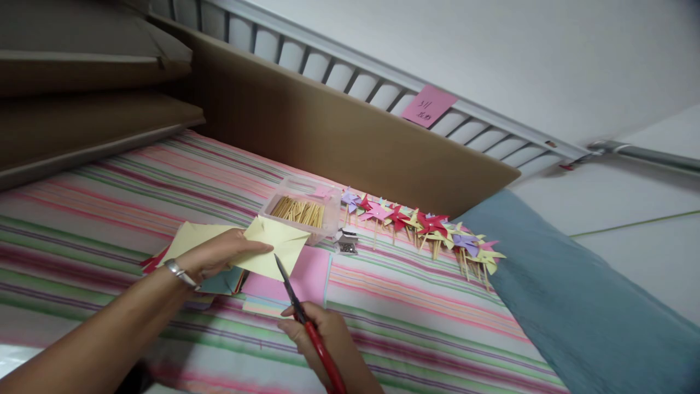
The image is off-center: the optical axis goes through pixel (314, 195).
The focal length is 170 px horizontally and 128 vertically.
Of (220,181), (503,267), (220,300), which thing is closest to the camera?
(220,300)

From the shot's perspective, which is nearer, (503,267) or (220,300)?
(220,300)

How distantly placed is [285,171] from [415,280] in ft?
1.99

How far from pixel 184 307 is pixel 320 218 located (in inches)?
12.99

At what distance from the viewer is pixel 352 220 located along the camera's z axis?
1.840 feet

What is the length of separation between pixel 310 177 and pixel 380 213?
12.41 inches

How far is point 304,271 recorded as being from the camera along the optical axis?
35.4 cm

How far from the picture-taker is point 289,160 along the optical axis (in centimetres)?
82.1

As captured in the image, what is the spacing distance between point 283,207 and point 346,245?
0.22 meters

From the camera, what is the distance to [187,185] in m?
0.45

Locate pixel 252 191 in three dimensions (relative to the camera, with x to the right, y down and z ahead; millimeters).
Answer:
(-185, -17, 511)

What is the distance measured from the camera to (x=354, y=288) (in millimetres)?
370

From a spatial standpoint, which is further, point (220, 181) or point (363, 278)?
point (220, 181)

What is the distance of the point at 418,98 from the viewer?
25.19 inches

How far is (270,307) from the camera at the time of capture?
285mm

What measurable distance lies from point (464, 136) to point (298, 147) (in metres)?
0.72

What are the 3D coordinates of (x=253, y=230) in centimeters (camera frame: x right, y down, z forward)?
(-9.6, 7.2, 26.8)

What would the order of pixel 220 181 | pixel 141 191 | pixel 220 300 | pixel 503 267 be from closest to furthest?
pixel 220 300, pixel 141 191, pixel 220 181, pixel 503 267

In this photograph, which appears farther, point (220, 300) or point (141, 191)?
point (141, 191)

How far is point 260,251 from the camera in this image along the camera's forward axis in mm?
249

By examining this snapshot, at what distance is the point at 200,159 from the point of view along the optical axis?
1.804ft

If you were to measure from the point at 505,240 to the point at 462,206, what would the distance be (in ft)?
0.74

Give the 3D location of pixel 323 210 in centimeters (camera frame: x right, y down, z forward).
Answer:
(2.7, 5.8, 51.2)
